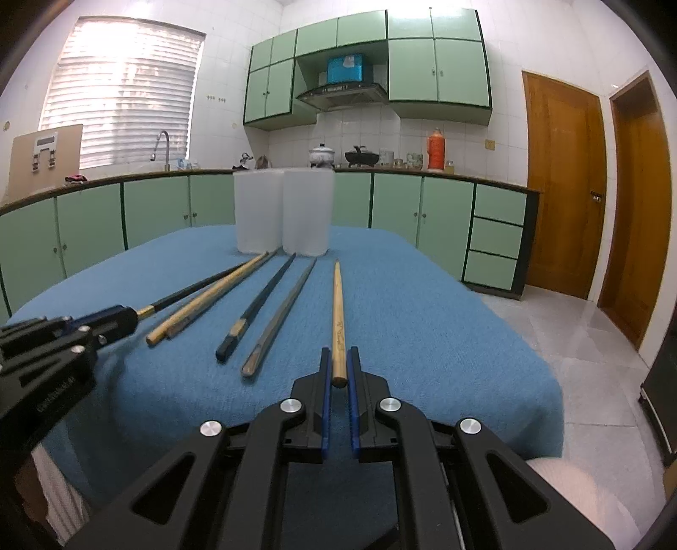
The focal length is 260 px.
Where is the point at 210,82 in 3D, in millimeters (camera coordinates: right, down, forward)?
(-1218, -1964, 1653)

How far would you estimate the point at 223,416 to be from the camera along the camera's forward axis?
0.100 metres

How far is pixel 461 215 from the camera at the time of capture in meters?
1.555

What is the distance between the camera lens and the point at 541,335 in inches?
43.35

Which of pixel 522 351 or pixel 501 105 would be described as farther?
pixel 501 105

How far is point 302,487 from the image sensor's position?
0.085 meters

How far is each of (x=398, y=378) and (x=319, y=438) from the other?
7.6 cm

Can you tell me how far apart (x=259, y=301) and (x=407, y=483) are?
180mm

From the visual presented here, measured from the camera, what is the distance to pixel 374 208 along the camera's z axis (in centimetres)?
182.7

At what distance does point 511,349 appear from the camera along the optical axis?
0.501ft

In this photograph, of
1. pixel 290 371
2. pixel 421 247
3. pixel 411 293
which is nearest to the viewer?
pixel 290 371

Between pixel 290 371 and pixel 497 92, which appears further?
pixel 497 92

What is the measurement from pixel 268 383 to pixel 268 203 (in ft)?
0.948

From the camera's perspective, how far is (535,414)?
0.108m

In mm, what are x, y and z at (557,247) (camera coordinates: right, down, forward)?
(1950, -366, 1684)

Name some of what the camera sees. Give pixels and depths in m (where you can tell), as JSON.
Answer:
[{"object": "light wooden chopstick", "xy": [337, 313], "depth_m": 0.178}, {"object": "pale band", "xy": [239, 328]}]

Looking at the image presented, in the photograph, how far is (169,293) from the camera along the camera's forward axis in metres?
0.215

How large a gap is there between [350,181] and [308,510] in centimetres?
197.6
